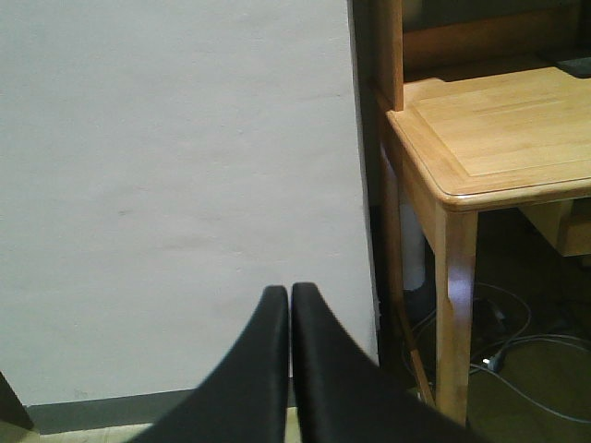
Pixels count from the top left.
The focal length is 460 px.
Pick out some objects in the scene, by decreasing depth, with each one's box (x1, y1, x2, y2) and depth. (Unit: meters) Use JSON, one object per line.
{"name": "white cable", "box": [472, 334, 591, 359], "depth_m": 1.234}
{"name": "wooden desk", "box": [378, 55, 591, 423], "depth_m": 0.638}

